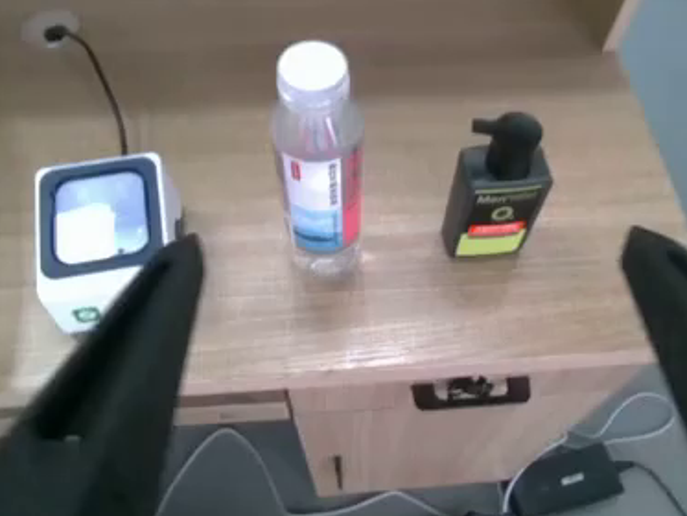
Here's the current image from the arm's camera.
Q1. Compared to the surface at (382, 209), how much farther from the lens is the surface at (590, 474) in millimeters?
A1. 559

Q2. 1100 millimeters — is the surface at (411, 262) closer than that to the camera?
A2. Yep.

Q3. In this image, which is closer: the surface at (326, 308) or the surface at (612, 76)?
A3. surface at (326, 308)

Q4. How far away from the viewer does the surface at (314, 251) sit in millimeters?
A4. 434

